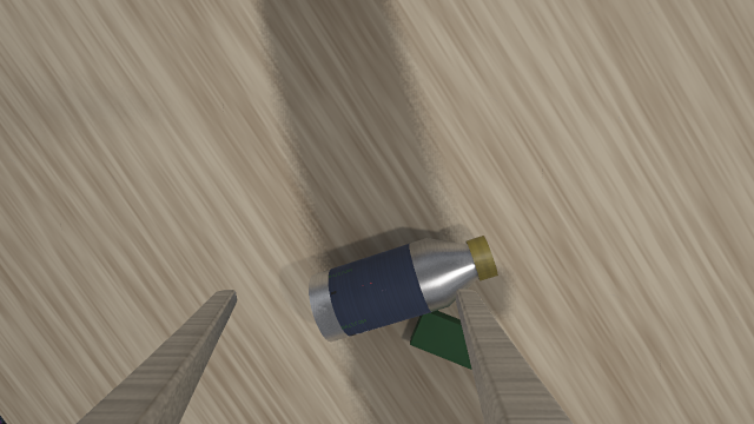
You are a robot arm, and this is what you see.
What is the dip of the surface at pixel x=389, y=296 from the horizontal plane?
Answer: 3°
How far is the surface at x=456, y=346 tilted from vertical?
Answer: 90°
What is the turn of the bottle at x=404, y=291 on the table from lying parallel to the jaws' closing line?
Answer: 19°
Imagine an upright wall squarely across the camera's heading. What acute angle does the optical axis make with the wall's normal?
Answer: 80°
